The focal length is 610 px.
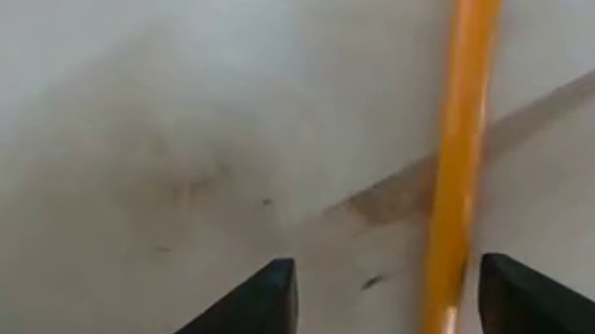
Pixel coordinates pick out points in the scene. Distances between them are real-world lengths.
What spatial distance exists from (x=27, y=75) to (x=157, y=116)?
23mm

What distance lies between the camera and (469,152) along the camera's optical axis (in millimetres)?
102

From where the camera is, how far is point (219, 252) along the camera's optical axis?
111mm

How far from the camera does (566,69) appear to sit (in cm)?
9.7

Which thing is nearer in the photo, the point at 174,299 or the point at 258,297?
the point at 258,297

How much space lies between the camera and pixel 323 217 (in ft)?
0.353

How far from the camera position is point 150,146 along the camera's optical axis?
0.107m

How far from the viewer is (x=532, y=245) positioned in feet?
0.344

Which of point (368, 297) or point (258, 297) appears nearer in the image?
point (258, 297)

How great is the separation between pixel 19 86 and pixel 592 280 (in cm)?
10.7

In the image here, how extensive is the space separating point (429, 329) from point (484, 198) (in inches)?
1.05

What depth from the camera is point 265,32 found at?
100 mm

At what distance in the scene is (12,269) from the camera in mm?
116

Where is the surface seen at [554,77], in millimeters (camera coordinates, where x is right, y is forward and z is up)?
(42, 97, 15)

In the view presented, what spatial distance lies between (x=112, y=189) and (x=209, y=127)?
2.1 cm

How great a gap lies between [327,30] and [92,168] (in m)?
0.048

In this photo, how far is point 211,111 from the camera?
10.5cm

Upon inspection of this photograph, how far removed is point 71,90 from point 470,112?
0.068 m

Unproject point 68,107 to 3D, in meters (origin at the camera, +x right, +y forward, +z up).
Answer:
(-0.040, 0.107, 0.010)

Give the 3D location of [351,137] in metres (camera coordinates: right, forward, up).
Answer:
(0.009, 0.103, 0.005)
